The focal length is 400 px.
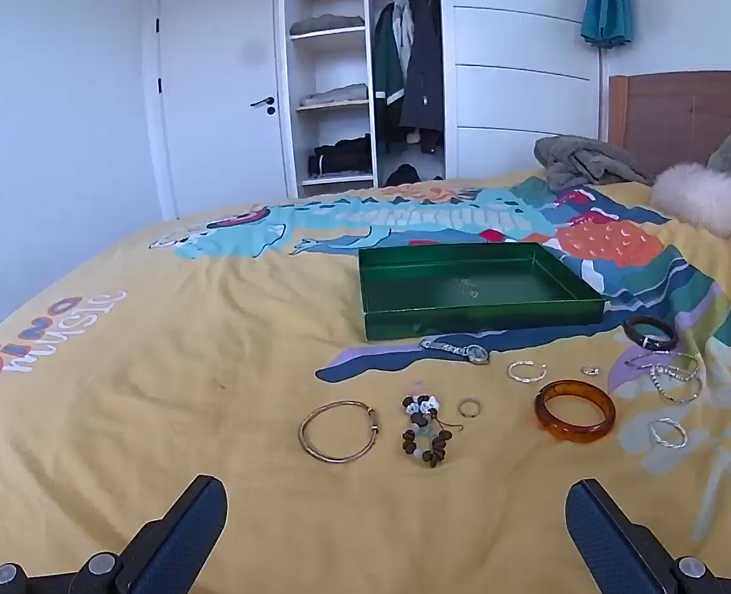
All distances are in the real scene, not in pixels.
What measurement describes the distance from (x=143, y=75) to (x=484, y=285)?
2785 mm

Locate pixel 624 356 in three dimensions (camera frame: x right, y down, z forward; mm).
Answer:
(283, 56, 369)

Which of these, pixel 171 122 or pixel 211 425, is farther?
pixel 171 122

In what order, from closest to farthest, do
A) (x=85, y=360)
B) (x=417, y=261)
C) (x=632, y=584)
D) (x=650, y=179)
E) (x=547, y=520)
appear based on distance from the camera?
1. (x=632, y=584)
2. (x=547, y=520)
3. (x=85, y=360)
4. (x=417, y=261)
5. (x=650, y=179)

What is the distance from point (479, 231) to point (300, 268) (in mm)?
352

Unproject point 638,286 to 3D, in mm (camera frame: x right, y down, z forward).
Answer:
(403, -31, 497)

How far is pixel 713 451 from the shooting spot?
222mm

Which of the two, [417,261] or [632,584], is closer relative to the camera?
[632,584]

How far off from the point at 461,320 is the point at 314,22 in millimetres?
1807

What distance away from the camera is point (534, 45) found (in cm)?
143.7

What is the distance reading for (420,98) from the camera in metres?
1.65

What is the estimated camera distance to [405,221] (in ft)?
2.84

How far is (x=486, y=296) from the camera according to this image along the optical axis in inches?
20.58

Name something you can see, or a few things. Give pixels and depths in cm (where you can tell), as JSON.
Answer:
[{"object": "bead bracelet", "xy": [425, 430]}, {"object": "amber bangle", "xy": [574, 436]}, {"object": "green tray", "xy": [387, 328], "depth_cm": 43.8}, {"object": "watch", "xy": [456, 349], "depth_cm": 41.2}, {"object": "wardrobe", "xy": [364, 70]}, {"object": "gold hoop", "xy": [315, 443]}]

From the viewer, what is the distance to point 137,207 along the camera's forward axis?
2.27m

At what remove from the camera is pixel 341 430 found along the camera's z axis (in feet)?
1.08

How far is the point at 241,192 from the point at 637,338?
2.47m

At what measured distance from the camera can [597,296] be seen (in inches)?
17.75
